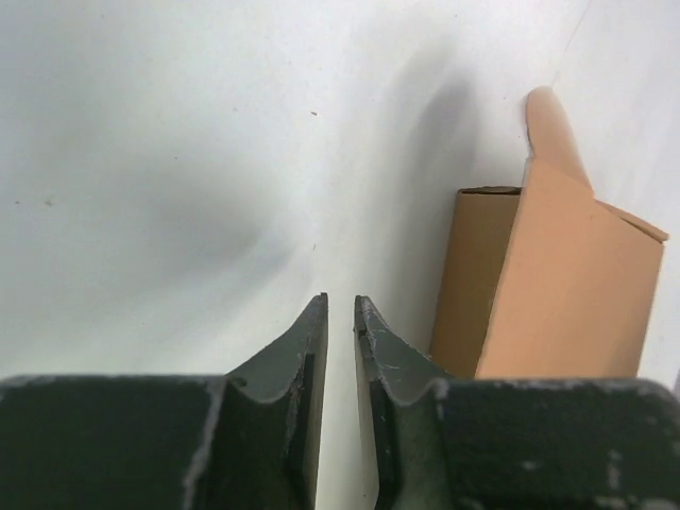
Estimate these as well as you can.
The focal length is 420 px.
> At which pixel can you see the paper box, and how far away, in cm? Write 'n/a' for anything that's not in the picture.
(574, 308), 21.1 centimetres
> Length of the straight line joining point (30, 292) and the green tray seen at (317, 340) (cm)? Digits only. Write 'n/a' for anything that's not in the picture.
n/a
